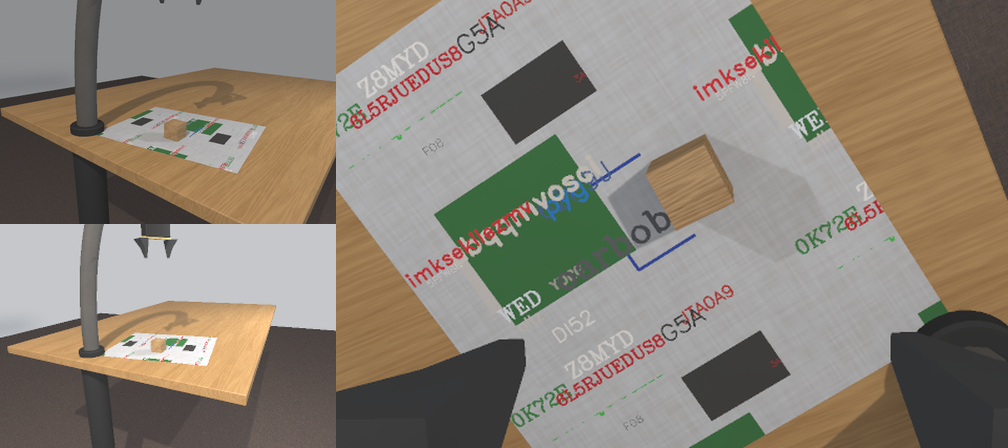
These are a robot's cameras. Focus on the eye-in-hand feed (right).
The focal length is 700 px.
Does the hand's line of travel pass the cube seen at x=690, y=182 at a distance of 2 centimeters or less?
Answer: no
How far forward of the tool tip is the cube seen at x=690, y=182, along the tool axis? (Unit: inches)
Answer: 11.1 inches
